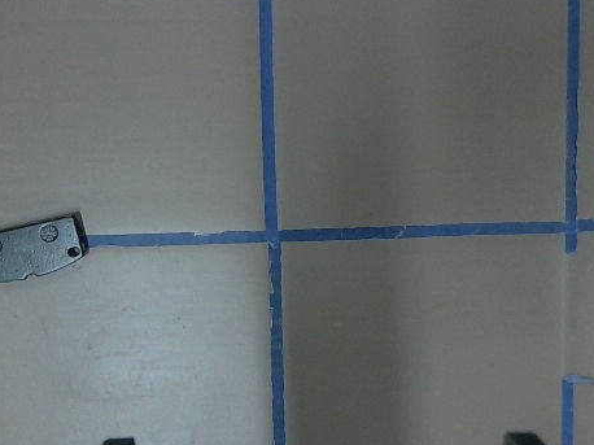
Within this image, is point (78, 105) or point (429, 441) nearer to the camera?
point (78, 105)

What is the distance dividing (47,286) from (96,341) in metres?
0.06

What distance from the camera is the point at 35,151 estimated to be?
467 millimetres

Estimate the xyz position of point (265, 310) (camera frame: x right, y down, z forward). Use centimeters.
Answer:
(-2.6, 7.2, 48.7)

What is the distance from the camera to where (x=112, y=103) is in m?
0.47

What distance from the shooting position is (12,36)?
1.513 ft

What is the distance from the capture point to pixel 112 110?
1.542 ft

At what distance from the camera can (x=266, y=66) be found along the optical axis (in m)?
0.48

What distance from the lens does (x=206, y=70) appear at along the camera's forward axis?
47.3 centimetres

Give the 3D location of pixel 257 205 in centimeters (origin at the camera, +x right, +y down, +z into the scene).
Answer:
(-3.2, -1.4, 48.2)

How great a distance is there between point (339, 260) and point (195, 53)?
20.0cm

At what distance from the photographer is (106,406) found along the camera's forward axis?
19.01 inches

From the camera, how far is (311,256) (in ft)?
1.60

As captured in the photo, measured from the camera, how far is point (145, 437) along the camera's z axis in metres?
0.49

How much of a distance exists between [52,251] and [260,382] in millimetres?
196

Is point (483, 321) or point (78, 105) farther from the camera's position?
point (483, 321)

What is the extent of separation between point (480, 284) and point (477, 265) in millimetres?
16

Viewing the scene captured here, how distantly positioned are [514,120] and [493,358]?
0.20 m

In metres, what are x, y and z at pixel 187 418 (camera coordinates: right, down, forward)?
(-0.090, 0.161, 0.488)

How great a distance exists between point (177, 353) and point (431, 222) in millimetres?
232
